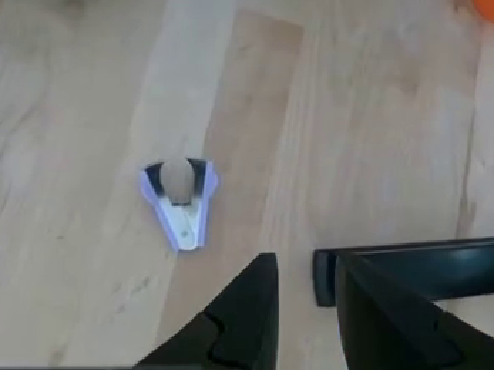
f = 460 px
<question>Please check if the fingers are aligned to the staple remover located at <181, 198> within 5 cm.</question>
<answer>nope</answer>
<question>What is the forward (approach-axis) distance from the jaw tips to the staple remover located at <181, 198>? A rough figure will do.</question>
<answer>approx. 16 cm</answer>
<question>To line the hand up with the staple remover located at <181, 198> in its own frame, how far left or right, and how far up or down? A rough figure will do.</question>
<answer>6 cm left, 4 cm down</answer>
